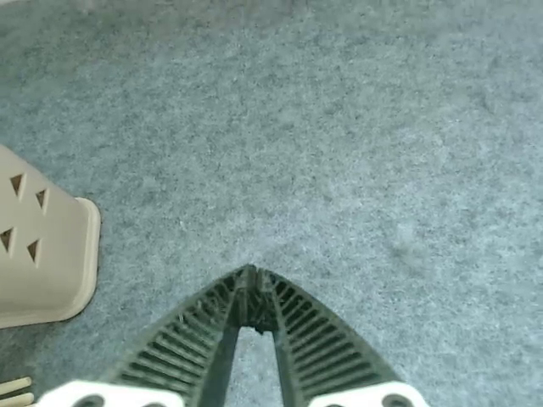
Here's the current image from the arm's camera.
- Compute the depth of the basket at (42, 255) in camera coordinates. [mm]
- approx. 178 mm
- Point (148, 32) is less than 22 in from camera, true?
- yes
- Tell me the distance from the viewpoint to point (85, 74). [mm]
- approx. 282 mm
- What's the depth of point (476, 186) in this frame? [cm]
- approx. 20.9 cm
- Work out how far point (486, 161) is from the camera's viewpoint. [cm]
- approx. 21.4 cm
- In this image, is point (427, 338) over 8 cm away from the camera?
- yes
